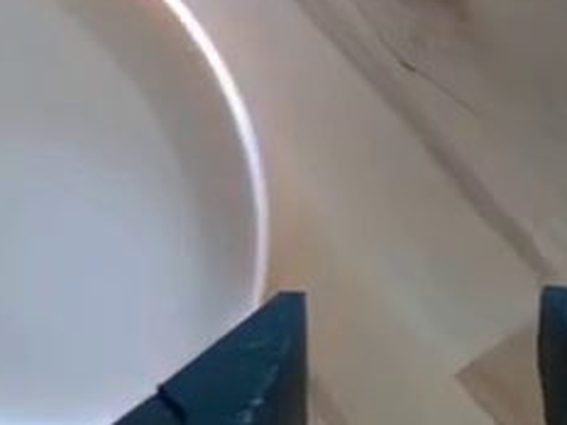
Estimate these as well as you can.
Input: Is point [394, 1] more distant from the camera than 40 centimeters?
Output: No
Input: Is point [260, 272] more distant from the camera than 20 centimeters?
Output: Yes
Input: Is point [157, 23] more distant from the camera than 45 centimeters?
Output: No
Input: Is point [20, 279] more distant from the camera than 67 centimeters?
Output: No
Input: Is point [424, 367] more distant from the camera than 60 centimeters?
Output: No
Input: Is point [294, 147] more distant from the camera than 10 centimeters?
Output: Yes
